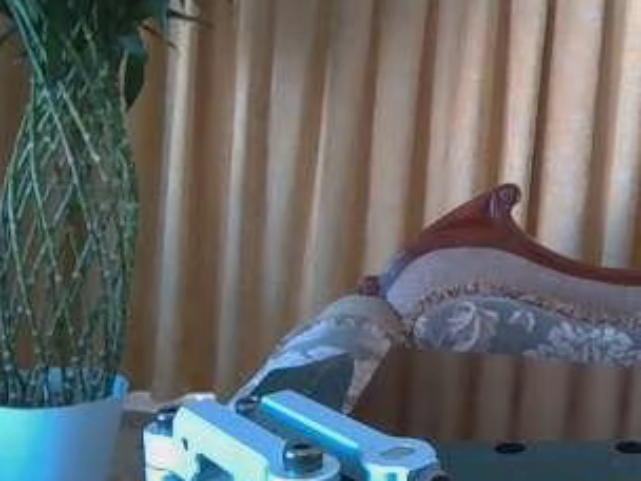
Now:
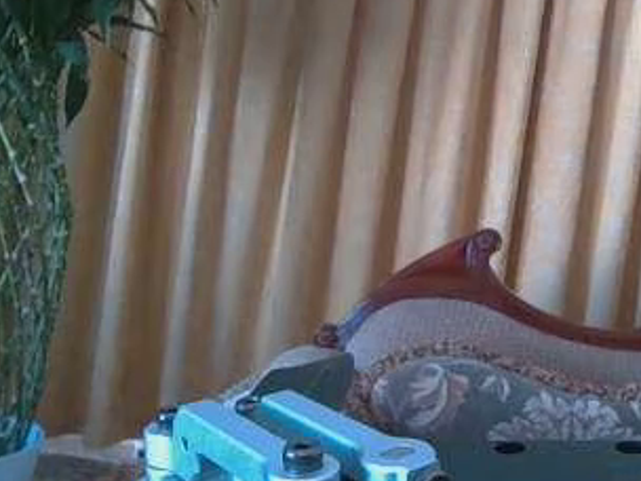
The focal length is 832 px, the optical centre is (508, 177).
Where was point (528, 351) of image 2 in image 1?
[550, 288]
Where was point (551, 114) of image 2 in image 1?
[561, 78]
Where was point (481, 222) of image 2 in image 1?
[502, 178]
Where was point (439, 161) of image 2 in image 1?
[460, 126]
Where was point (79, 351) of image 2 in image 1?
[144, 315]
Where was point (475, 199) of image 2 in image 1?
[495, 158]
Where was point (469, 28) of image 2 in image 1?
[481, 2]
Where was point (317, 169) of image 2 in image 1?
[349, 140]
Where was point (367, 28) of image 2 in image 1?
[388, 7]
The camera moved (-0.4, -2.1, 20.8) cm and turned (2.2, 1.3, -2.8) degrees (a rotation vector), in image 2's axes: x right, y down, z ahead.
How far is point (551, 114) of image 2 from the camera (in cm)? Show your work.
In image 1: (561, 78)
Lens distortion: small
Without the rotation = (561, 78) rotated by (-2.2, -1.3, 2.8) degrees = (546, 113)
Shift in x = 546 - 551 = -5 px, too small to triangulate
Depth by eye ≈ 236.7 cm
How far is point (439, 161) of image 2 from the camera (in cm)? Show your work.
In image 1: (460, 126)
Lens distortion: small
Without the rotation = (460, 126) rotated by (-2.2, -1.3, 2.8) degrees = (443, 155)
Shift in y = 155 - 161 = -6 px, too small to triangulate
Depth by eye ≈ 237.2 cm
